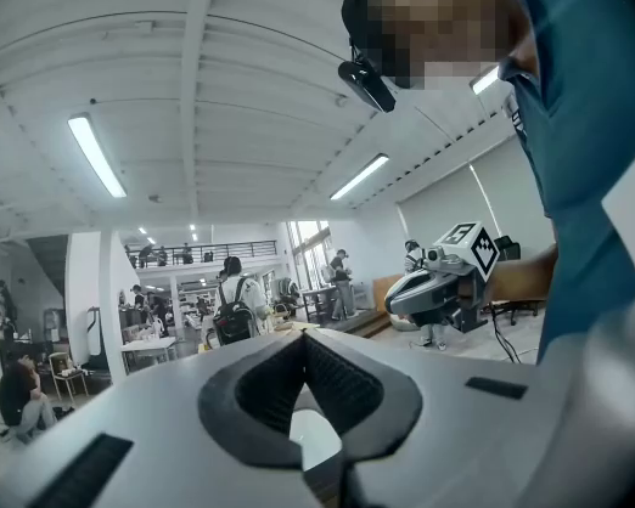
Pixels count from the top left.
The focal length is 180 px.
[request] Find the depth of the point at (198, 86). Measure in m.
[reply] 0.89 metres.
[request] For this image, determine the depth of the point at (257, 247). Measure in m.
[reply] 5.02 metres.
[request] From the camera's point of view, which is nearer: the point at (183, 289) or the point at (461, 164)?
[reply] The point at (461, 164).
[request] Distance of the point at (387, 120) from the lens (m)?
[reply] 1.80 metres.
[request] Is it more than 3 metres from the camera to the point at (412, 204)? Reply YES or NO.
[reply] YES.
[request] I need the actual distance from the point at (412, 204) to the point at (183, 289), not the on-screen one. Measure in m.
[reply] 5.86 metres.
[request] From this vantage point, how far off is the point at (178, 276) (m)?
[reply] 3.96 metres.
